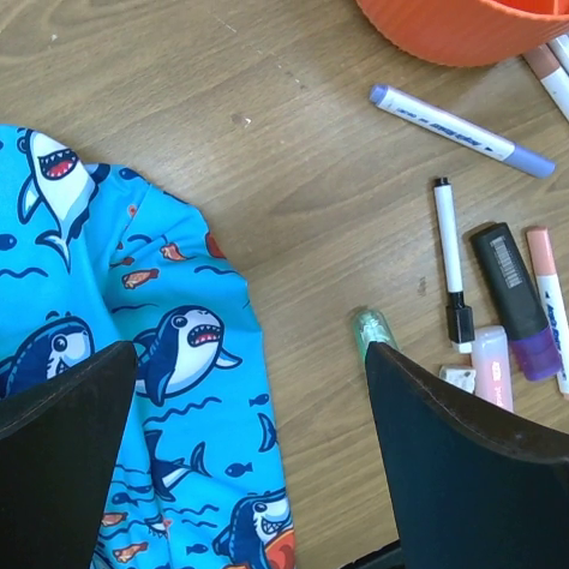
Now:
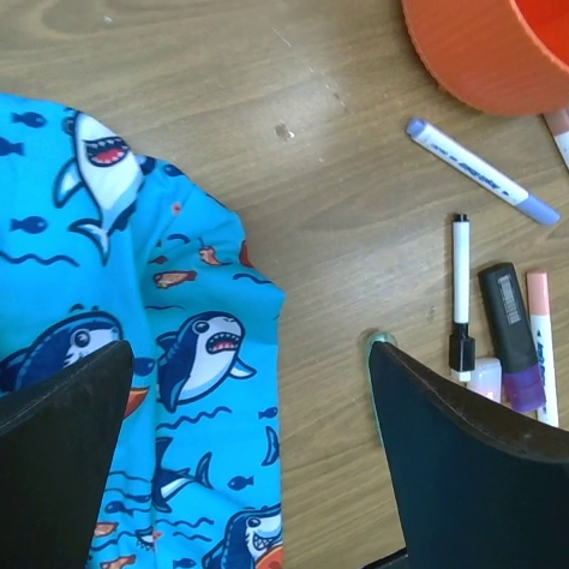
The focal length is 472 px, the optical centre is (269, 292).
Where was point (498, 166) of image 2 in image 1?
[477, 121]
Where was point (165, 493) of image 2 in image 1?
[167, 483]
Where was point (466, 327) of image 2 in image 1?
[461, 296]
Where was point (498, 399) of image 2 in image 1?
[506, 371]
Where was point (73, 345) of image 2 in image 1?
[53, 350]
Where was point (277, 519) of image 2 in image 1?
[284, 503]
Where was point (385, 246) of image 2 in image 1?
[363, 221]
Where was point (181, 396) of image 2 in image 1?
[168, 390]
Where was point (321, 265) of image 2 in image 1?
[296, 248]
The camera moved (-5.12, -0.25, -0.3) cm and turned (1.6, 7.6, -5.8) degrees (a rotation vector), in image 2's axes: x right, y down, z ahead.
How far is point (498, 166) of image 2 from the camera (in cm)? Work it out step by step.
Match in image 1: (477, 121)
Lens distortion: small
With the camera's turn undone = (477, 121) rotated by (-1.6, -7.6, 5.8) degrees = (419, 161)
Disparity in x = 419 - 498 = -79 px
Pixels from centre = 419 - 269 = 150 px
Depth = (focal length * move right - pixels from centre * move ahead) / disparity = (472 * (-5.12) - 150 * (-0.3)) / (-79) = (-2416.64 - (-45)) / (-79) = -2371.64 / (-79) = 30.0 cm
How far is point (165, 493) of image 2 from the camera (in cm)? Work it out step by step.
Match in image 1: (167, 483)
Lens distortion: small
With the camera's turn undone = (167, 483) rotated by (-1.6, -7.6, 5.8) degrees = (77, 492)
Disparity in x = 77 - 165 = -88 px
Pixels from centre = 77 - 269 = -192 px
Depth = (focal length * move right - pixels from centre * move ahead) / disparity = (472 * (-5.12) - (-192) * (-0.3)) / (-88) = (-2416.64 - 57.6) / (-88) = -2474.24 / (-88) = 28.1 cm
